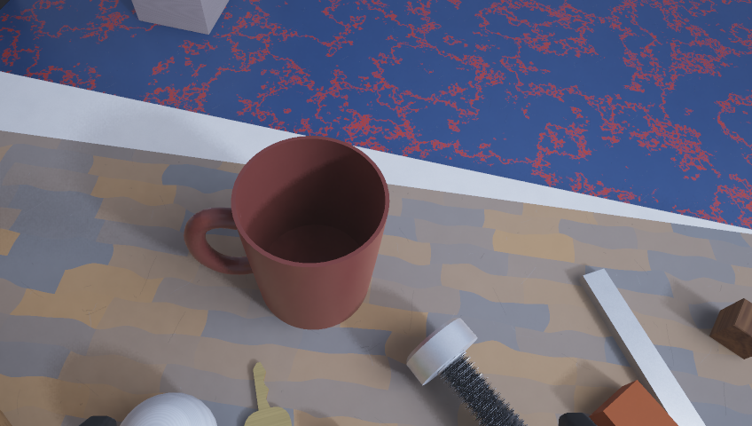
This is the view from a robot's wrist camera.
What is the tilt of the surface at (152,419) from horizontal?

22°

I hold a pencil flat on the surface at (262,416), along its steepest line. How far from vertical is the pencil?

90°

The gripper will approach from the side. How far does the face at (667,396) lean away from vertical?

90°

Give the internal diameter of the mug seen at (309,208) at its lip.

67mm

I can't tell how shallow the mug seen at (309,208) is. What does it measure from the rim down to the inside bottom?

79mm

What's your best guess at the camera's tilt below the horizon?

58°

